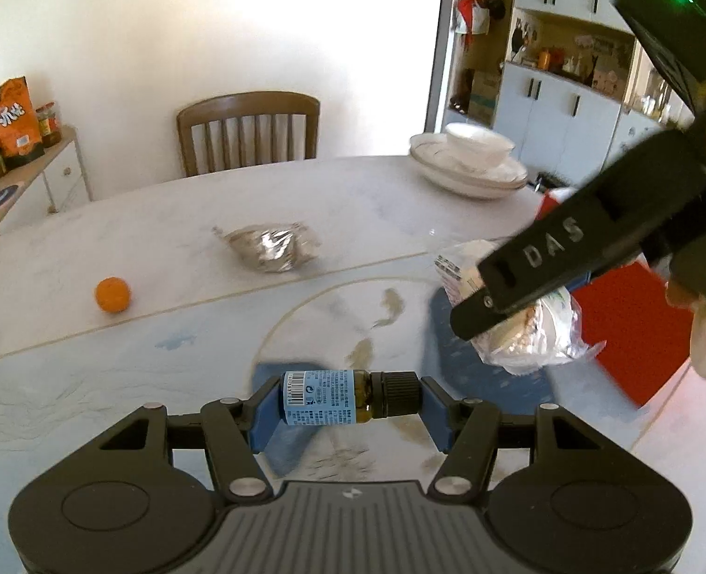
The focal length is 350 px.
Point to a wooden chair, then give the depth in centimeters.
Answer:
[247,129], 102.6 centimeters

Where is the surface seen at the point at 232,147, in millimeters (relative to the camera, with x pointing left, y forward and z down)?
(396, 1045, -462)

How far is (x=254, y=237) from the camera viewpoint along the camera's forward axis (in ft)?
1.015

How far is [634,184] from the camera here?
0.208 ft

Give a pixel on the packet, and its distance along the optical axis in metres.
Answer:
(537, 334), 0.139 metres

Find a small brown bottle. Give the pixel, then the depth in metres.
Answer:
(348, 398), 0.133 metres

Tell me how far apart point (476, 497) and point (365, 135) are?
133.3cm

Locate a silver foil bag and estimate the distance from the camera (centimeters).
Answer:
(271, 243), 31.5 centimeters

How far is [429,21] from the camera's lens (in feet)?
3.265

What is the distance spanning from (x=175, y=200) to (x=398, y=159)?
38.3 centimetres

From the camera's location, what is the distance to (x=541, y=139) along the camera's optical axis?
1.952 meters

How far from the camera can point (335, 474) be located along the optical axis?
19.7cm

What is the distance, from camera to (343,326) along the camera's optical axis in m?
0.296

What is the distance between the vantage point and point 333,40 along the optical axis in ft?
3.122

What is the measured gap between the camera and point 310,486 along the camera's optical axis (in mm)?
59

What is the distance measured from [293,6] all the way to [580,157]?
1.811 metres

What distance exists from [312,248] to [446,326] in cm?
15.0

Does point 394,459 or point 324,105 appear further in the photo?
point 324,105

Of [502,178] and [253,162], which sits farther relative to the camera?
[253,162]

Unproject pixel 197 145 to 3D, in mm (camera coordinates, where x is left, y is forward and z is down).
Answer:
(496, 983, -460)

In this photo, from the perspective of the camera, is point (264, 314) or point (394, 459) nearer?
point (394, 459)
